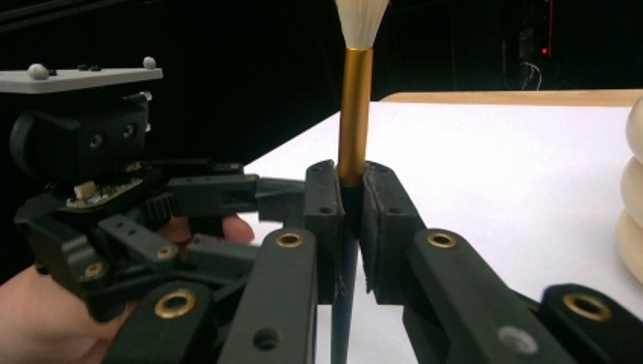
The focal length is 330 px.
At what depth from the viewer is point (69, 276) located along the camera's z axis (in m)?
0.121

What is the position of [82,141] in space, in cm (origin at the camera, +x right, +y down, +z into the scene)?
(-10.4, -1.7, 14.3)

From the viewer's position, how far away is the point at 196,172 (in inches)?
7.48

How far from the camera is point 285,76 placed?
1283 mm

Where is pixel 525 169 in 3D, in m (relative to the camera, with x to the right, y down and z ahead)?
(0.183, -0.011, 0.293)

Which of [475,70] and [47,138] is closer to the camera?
[47,138]

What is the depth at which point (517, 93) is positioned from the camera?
485 mm

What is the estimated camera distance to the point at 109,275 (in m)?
0.116

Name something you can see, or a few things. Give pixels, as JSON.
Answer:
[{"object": "paintbrush", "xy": [354, 114]}]

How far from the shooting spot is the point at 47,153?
140 millimetres

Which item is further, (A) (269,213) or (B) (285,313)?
(A) (269,213)

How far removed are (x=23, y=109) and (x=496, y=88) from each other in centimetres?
161.5

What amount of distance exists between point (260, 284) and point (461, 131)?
1.283 ft

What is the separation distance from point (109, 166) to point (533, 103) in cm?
47.7

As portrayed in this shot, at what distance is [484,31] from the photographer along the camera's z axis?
1.312m

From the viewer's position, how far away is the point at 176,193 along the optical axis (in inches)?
6.75

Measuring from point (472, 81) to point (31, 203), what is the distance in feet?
5.009

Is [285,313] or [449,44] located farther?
[449,44]
